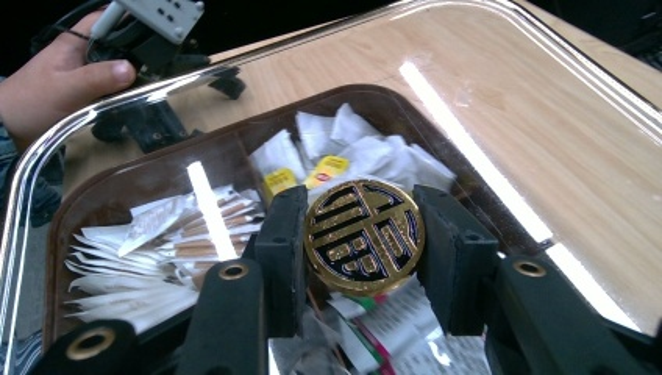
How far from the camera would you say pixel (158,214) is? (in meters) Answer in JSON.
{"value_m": 0.237}

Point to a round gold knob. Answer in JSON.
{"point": [364, 236]}

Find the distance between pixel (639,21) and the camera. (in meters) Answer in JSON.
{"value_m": 1.261}

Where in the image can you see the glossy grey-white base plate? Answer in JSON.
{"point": null}

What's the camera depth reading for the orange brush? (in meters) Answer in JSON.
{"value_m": null}

